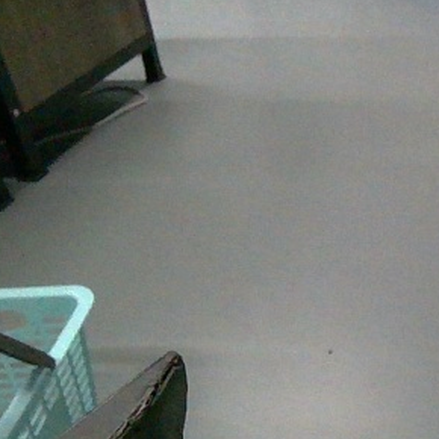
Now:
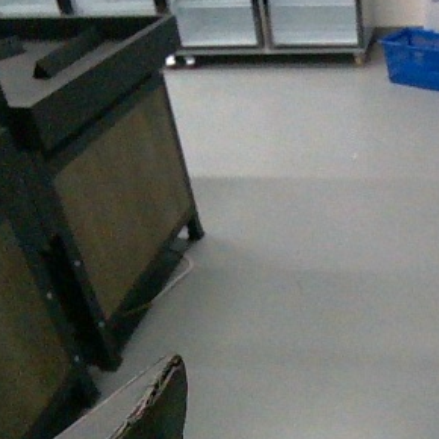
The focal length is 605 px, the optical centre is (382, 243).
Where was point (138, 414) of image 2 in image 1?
on the gripper
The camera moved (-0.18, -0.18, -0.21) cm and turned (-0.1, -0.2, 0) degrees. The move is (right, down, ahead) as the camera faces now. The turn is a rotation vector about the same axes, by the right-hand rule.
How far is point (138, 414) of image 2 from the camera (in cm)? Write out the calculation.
Match in image 1: it moves with the camera, so can't triangulate
Estimated depth ≈ 8.3 cm
